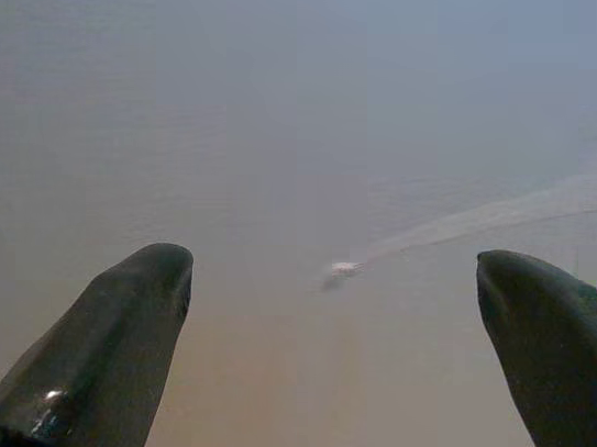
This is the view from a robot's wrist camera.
What's the distance between the point at (273, 212) and the point at (584, 166)? Use centimeters. A rough figure will do.

18 centimeters

How far would I have to move to get from the point at (293, 103) to the point at (528, 107) in a straight line? Use centimeters. A rough figure will do.

12 centimeters

What is the depth value of the point at (528, 107)? Use centimeters. A rough figure will do.

23 centimeters

Give the 3D distance separating the point at (451, 225) and the point at (42, 350). Use centimeters. A rough figure will do.

24 centimeters

The point at (273, 212) or the point at (552, 418), farther from camera?

the point at (273, 212)

Is the distance from the camera to the point at (42, 350) smaller than the distance from the camera to the point at (584, 166)? Answer yes or no.

yes

Tell me: the point at (451, 225) or the point at (293, 103), which is nearer the camera?

the point at (293, 103)

